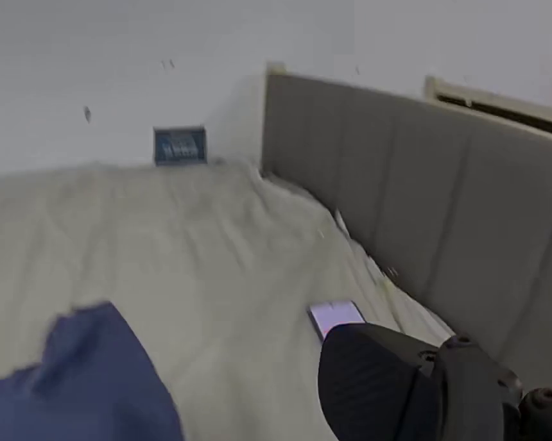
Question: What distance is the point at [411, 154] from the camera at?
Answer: 57.7 centimeters

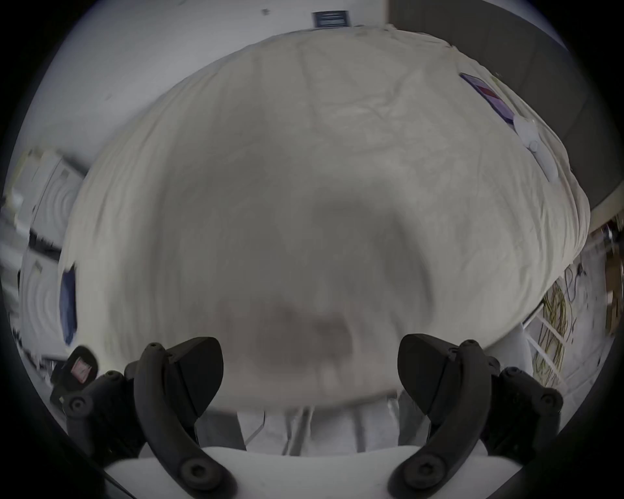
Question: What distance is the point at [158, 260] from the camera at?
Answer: 14.5 centimeters

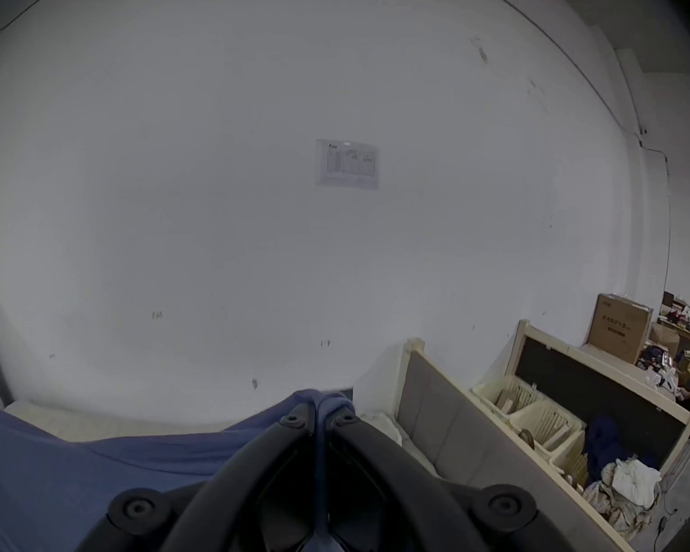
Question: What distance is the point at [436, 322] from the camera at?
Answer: 114.4 centimeters

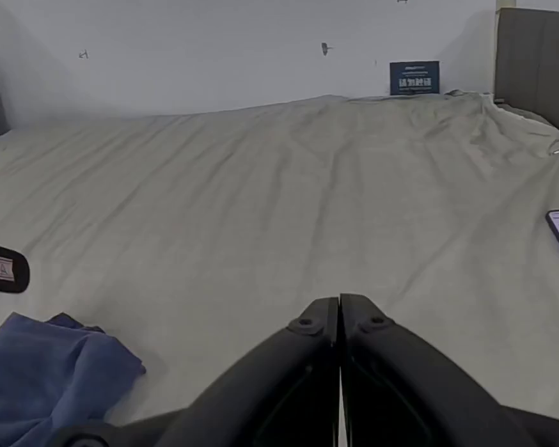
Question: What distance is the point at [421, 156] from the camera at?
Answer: 69.2 centimeters

